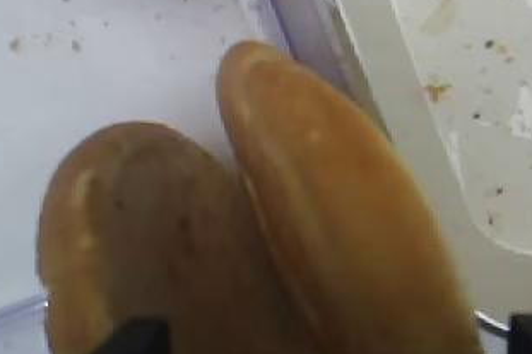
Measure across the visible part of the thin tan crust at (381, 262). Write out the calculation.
Real span ≈ 2.3 cm
Edge pixels: (296, 302), (441, 235)
Apparent span = √((441 − 296)² + (302 − 235)²) = 160 px
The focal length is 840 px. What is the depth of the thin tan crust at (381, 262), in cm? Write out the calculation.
Depth = focal length × real span / apparent span = 840 × 2.3 / 160 = 12.1 cm
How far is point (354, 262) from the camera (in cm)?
11.3
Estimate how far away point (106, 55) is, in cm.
19.5
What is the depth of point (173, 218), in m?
0.14
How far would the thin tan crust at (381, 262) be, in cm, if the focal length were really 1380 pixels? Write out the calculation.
Depth = focal length × real span / apparent span = 1380 × 2.3 / 160 = 19.8 cm
